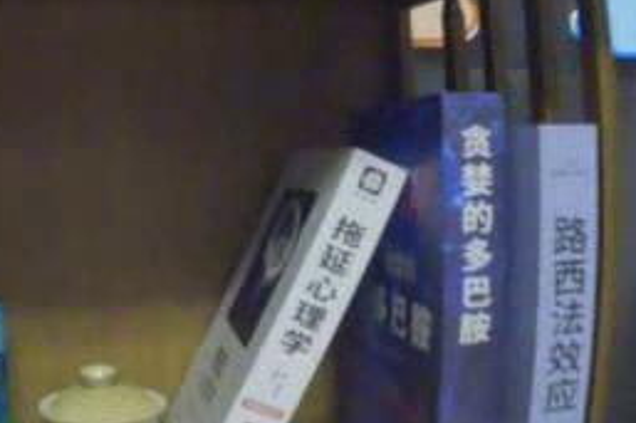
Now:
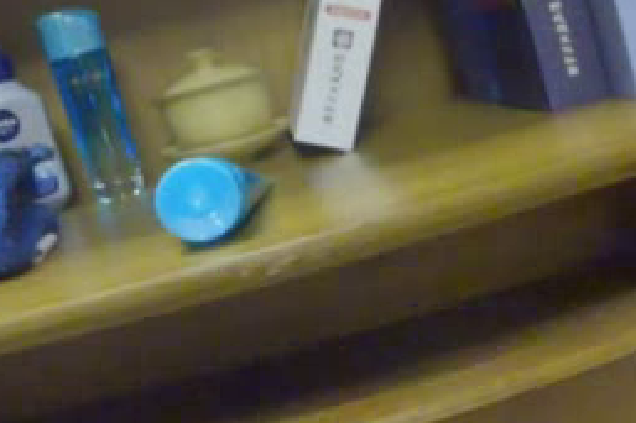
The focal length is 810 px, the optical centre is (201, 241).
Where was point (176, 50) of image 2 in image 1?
[73, 346]
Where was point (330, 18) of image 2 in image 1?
[244, 411]
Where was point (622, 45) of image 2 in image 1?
out of view
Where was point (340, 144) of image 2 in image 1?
out of view
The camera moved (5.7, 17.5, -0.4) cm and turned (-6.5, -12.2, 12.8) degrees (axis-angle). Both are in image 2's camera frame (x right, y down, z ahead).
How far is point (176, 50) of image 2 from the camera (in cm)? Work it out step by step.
In image 1: (73, 346)
Lens distortion: too large to triangulate
Depth by eye ≈ 59.0 cm
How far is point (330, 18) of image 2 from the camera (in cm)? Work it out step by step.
In image 1: (244, 411)
Lens distortion: too large to triangulate
Depth by eye ≈ 42.3 cm
